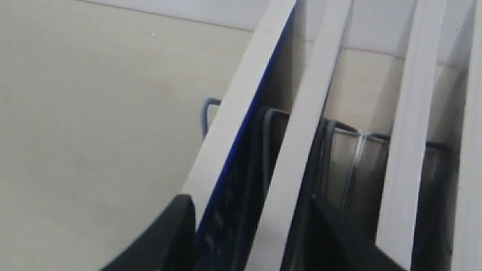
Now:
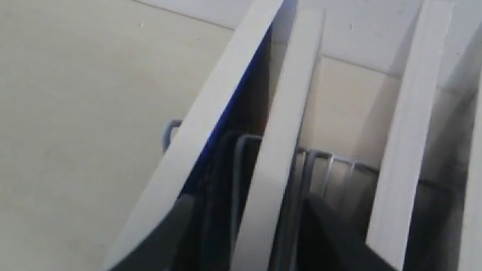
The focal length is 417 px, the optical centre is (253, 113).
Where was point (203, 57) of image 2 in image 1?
[212, 58]
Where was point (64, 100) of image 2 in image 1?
[86, 113]
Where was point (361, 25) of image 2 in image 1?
[359, 11]
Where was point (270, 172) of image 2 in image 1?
moved
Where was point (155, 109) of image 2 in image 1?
[172, 112]
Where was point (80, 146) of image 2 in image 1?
[106, 154]
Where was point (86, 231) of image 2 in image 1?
[120, 232]
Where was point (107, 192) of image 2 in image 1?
[136, 194]
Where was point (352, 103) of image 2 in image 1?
[359, 87]
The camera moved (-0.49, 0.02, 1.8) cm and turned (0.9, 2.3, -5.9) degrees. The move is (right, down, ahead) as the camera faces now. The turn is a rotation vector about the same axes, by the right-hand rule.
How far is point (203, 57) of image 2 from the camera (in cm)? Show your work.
Same point in image 1: (212, 58)
Lens distortion: small
Corrected for the turn = (212, 58) rotated by (-0.9, -2.3, 5.9) degrees = (201, 60)
Shift in y = 60 - 57 = 3 px, too small to triangulate
Estimated depth ≈ 43.0 cm
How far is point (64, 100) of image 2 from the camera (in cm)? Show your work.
Same point in image 1: (86, 113)
Lens distortion: small
Corrected for the turn = (86, 113) rotated by (-0.9, -2.3, 5.9) degrees = (67, 101)
Shift in x = 67 - 64 = 3 px, too small to triangulate
Estimated depth ≈ 41.2 cm
